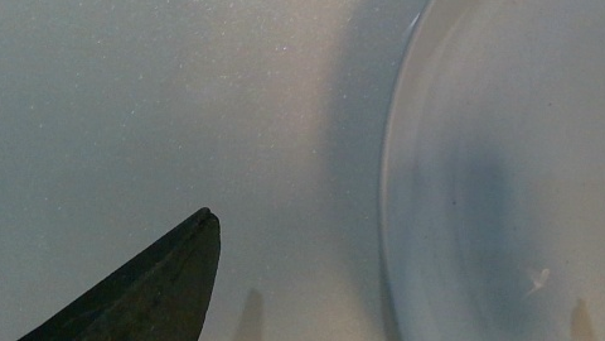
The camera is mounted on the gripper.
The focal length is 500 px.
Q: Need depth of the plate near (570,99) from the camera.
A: 14.4 cm.
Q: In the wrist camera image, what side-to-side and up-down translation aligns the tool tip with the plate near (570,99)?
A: 4.7 cm to the right / 0.4 cm up.
